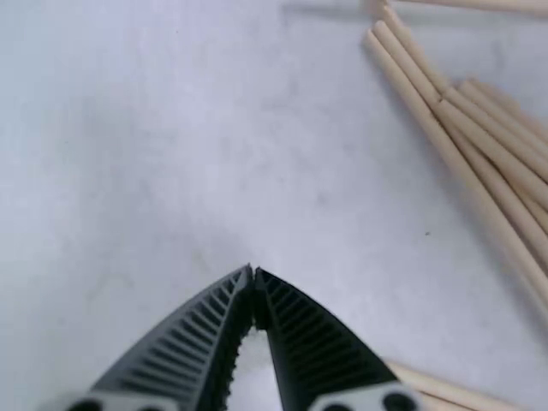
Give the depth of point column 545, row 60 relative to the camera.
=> About 0.144 meters.
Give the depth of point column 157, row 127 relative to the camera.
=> About 0.173 meters.
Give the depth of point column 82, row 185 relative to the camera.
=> About 0.179 meters.
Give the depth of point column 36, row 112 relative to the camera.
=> About 0.191 meters.
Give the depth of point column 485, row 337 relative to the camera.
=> About 0.141 meters.
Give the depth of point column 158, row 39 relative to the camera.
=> About 0.181 meters.
